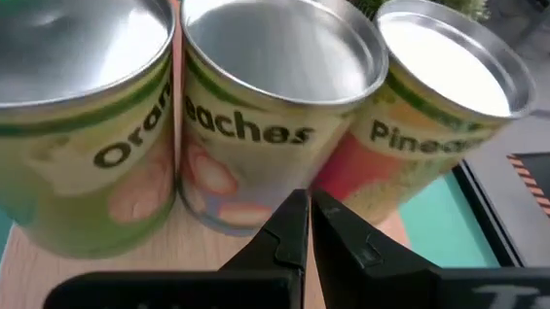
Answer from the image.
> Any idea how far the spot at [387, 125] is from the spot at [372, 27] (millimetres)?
36 millimetres
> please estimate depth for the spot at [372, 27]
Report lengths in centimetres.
11.2 centimetres
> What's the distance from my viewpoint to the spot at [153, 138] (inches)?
3.9 inches
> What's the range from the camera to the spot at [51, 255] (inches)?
5.3 inches
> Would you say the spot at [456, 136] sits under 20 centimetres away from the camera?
Yep
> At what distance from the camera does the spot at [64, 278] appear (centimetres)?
13.2 centimetres
